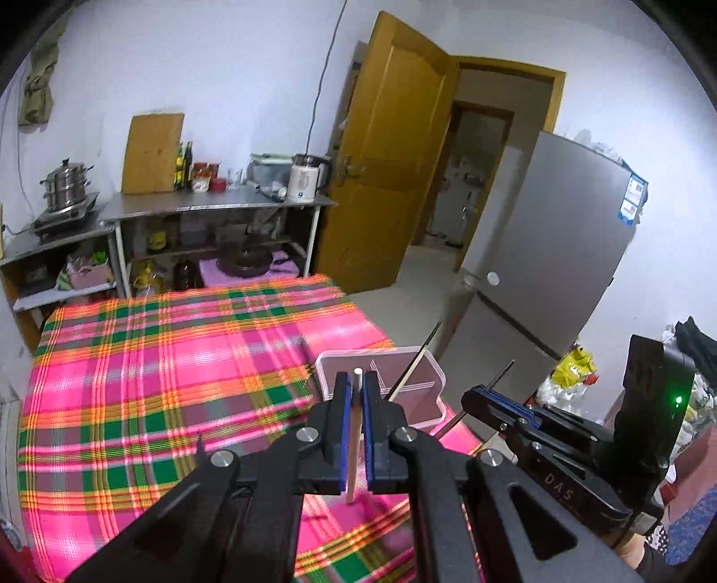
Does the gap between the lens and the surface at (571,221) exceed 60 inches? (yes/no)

No

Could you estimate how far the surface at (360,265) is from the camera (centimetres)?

194.3 centimetres

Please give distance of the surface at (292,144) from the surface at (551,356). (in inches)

69.7 inches

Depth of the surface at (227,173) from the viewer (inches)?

51.4 inches

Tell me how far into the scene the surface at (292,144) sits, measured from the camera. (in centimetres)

145.9 centimetres

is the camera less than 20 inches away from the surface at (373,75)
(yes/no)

No

